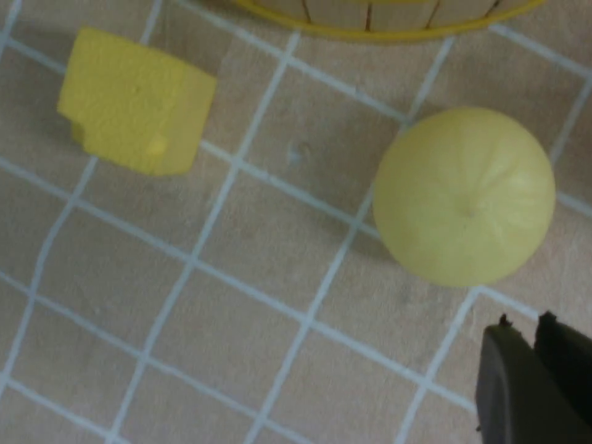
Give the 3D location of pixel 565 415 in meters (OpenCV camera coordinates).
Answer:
(0.039, 0.028, 0.081)

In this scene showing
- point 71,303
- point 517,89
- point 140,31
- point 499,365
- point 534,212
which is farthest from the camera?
point 71,303

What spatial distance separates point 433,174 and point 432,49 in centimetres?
5.5

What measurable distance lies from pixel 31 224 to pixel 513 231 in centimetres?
18.8

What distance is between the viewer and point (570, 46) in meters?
0.190

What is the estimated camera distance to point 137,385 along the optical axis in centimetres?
23.5

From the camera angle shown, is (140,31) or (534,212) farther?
(140,31)

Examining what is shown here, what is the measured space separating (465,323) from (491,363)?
0.369 feet

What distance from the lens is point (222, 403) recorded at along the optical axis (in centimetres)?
22.7

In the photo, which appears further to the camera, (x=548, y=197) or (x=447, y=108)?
(x=447, y=108)

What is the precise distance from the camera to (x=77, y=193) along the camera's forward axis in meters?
0.230

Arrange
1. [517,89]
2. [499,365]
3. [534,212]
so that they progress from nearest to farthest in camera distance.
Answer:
[499,365] < [534,212] < [517,89]

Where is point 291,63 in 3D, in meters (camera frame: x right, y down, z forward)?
(-0.002, -0.058, 0.205)

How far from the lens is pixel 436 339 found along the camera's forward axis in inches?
8.16

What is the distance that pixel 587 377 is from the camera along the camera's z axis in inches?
3.43

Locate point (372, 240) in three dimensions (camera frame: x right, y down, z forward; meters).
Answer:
(0.028, 0.007, 0.207)

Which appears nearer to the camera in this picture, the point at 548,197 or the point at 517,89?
the point at 548,197

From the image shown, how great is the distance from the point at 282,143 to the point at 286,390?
9.6 cm

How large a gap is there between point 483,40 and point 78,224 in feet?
0.559

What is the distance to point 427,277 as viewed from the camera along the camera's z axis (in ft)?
0.600

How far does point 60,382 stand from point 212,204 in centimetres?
10.4

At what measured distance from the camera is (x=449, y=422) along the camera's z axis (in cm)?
20.9

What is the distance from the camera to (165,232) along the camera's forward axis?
224mm
